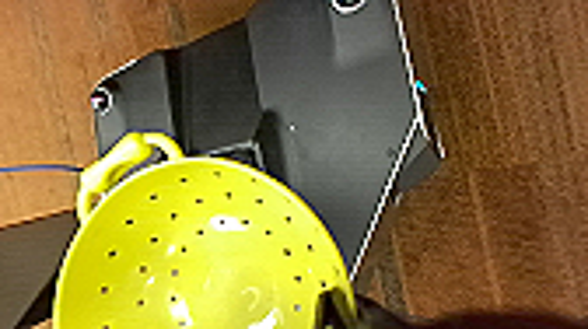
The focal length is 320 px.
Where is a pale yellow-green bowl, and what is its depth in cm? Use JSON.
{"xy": [201, 253], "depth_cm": 15.0}
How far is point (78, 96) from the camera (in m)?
1.065
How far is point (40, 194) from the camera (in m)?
1.205
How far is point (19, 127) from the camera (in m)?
1.209
